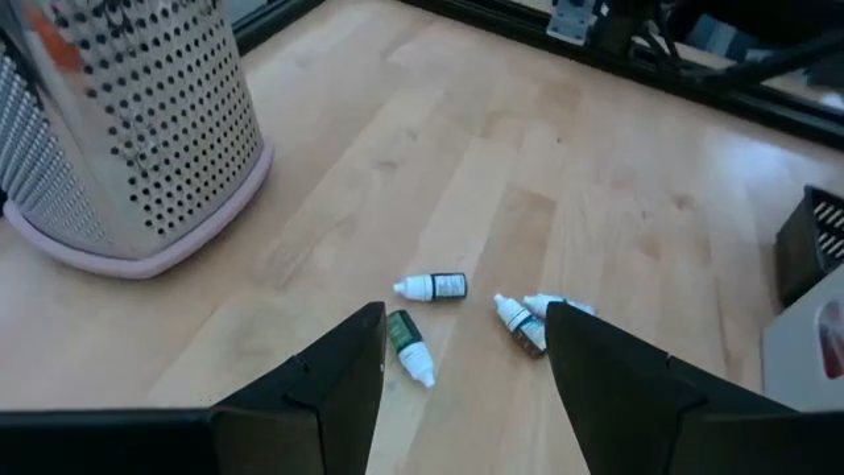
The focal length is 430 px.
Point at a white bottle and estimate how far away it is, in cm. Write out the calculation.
Location: (426, 288)
Edge pixels: (395, 289), (466, 284)
Span in the image = √((466 - 395)² + (289 - 284)²) = 71 px
Physical span ≈ 4.7 cm
Distance from the camera = focal length · physical span / span in the image = 430 · 4.7 / 71 = 28.5 cm
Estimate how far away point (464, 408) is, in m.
0.251
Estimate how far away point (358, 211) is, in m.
0.332
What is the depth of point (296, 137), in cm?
37.4
